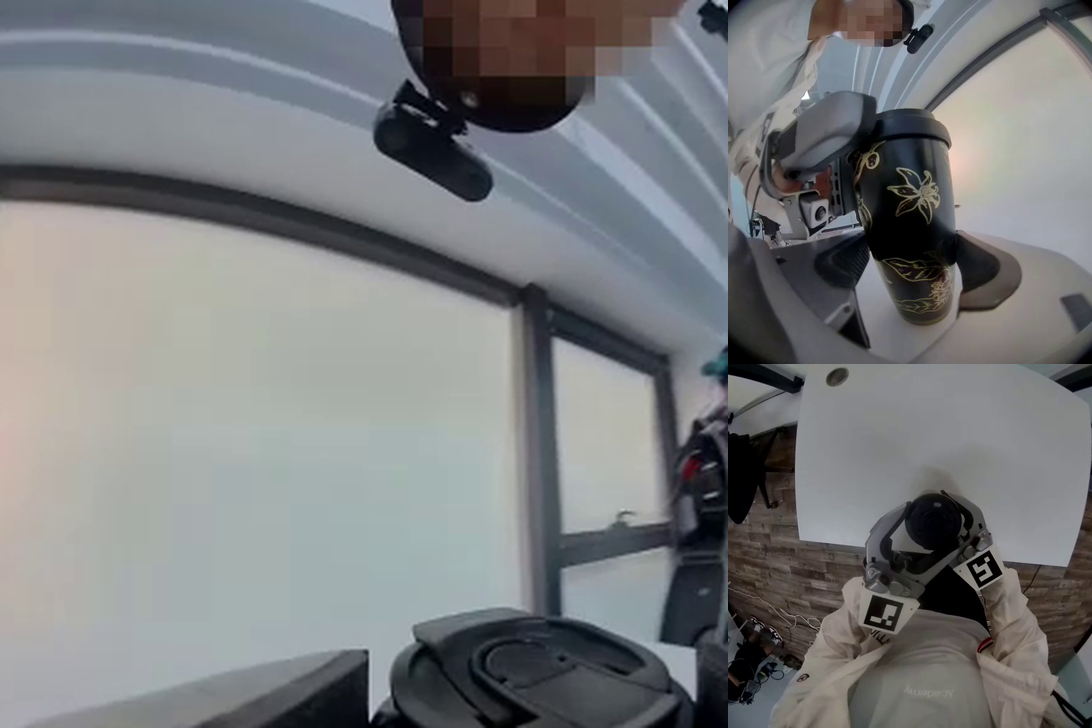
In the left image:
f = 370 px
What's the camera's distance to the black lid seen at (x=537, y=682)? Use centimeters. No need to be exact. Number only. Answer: 6
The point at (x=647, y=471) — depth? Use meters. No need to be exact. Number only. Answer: 1.30
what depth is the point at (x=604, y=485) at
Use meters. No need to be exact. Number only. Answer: 1.17
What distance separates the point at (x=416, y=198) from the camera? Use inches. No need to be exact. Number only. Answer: 45
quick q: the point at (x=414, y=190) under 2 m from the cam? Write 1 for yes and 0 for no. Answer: 1
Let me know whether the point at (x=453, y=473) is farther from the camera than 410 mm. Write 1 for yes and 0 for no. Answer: 1
